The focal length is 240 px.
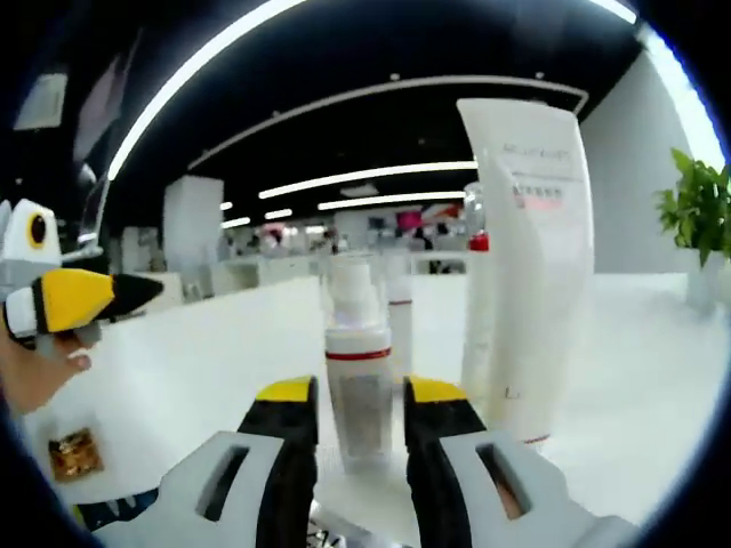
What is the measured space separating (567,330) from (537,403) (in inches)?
1.30

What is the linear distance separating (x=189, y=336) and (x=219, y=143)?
4.060 m

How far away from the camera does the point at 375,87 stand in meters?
2.153

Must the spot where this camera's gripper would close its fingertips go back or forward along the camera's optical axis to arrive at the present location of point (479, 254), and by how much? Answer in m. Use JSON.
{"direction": "forward", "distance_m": 0.023}

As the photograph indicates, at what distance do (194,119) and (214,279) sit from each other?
248.6cm

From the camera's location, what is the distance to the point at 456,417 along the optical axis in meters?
0.070

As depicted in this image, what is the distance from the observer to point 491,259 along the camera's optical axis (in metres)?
0.085

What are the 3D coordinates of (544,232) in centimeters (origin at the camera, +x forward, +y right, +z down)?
(6.8, 6.4, -1.5)

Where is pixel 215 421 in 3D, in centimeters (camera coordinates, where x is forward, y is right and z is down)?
(13.9, -11.7, 11.5)

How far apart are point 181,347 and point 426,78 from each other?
9.564ft

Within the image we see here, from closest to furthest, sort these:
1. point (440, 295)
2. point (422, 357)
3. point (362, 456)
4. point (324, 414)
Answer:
point (362, 456) → point (324, 414) → point (422, 357) → point (440, 295)

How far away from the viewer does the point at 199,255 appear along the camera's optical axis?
11.620ft

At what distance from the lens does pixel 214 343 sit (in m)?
0.309

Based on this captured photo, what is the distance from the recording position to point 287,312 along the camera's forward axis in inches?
19.67

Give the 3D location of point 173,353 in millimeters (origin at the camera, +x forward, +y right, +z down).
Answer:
(254, -272, 110)

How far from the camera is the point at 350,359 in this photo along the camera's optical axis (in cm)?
9.1

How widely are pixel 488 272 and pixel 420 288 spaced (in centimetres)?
56.9

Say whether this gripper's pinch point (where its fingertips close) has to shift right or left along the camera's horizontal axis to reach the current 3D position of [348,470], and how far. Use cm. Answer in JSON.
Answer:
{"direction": "left", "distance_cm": 2.0}

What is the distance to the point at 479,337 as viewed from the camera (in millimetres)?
153

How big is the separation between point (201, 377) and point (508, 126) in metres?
0.319

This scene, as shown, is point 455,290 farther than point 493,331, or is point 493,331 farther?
point 455,290

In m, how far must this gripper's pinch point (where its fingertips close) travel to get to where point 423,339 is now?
0.197

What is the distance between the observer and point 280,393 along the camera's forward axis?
86 millimetres

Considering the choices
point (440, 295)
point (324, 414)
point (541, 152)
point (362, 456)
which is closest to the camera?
point (541, 152)

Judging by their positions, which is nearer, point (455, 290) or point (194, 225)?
point (455, 290)

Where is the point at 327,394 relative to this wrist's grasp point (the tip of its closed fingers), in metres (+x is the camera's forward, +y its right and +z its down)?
(0.067, -0.044, 0.049)

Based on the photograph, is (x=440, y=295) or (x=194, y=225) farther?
(x=194, y=225)
